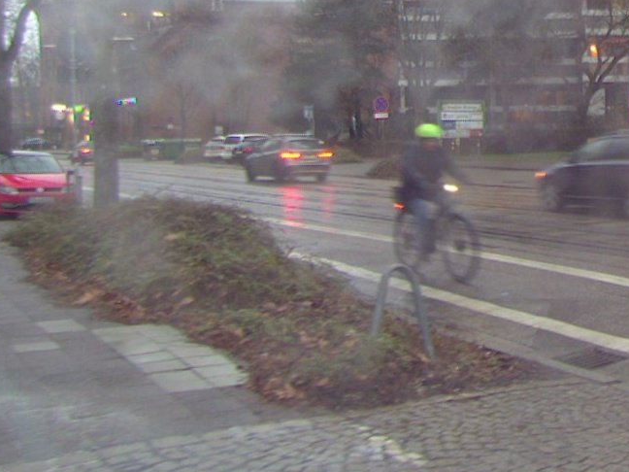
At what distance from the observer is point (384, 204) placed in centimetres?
1179

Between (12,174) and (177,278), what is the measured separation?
1418 centimetres

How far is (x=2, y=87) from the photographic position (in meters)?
27.6

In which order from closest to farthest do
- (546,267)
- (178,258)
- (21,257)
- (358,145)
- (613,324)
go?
1. (613,324)
2. (178,258)
3. (546,267)
4. (21,257)
5. (358,145)

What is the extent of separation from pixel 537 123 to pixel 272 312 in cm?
4626

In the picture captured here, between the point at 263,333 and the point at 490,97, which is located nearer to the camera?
the point at 263,333

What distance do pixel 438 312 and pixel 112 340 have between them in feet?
9.03

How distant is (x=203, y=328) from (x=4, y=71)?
21551mm

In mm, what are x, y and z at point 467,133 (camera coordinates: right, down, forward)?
(7972, -5185, 50233)

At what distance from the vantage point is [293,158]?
107ft

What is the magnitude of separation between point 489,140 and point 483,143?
0.35 meters

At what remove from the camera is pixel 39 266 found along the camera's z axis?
12081 mm

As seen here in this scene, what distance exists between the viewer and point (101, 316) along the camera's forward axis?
29.3 ft

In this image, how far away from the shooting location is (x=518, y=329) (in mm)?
8128

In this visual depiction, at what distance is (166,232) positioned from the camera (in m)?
10.7

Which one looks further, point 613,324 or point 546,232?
point 546,232

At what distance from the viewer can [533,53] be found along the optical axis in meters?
57.2

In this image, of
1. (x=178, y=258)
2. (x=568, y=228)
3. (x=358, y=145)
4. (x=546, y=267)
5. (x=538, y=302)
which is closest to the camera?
(x=538, y=302)

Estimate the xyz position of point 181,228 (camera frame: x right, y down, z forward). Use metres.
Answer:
(-1.31, -0.09, 10.55)

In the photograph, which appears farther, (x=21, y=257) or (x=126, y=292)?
(x=21, y=257)

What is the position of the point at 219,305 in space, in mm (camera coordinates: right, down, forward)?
(-774, 572, 8882)

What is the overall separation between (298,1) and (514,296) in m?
57.4

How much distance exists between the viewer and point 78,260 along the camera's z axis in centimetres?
1137
